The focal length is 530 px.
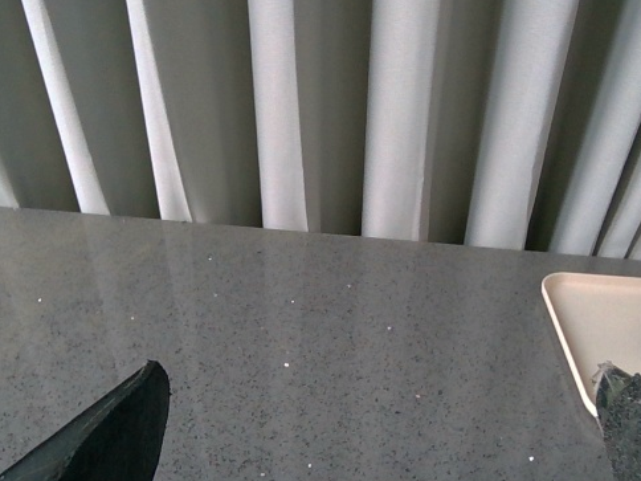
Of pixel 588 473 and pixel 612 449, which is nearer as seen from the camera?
pixel 612 449

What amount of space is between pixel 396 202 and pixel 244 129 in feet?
0.69

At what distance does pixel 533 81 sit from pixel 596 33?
8.0 cm

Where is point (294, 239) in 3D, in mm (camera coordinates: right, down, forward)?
(-32, -1, 668)

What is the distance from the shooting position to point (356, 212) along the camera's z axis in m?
0.71

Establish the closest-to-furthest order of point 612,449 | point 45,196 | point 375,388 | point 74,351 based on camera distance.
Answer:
point 612,449 < point 375,388 < point 74,351 < point 45,196

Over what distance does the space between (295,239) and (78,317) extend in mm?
266

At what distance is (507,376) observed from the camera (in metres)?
0.45

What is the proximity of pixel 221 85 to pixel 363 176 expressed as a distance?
20.4 centimetres

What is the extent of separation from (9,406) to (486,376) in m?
0.39

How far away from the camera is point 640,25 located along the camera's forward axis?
49.8 centimetres

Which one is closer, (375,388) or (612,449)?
(612,449)

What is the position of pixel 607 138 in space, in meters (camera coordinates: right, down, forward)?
(0.305, -0.108, 0.559)

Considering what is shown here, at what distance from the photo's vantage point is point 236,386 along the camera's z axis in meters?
0.44

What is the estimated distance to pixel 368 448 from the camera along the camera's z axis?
380mm

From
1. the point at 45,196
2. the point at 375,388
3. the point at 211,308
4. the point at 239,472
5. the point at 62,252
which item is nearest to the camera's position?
the point at 239,472

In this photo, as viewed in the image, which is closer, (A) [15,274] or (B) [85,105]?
(A) [15,274]

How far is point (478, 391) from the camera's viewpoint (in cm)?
43.3

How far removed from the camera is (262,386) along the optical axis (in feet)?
1.43

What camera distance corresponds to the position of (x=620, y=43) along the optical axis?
20.51 inches

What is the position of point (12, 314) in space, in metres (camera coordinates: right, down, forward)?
(-0.306, 0.074, 0.524)

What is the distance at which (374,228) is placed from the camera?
0.68 meters

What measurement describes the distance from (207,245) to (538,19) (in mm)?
432
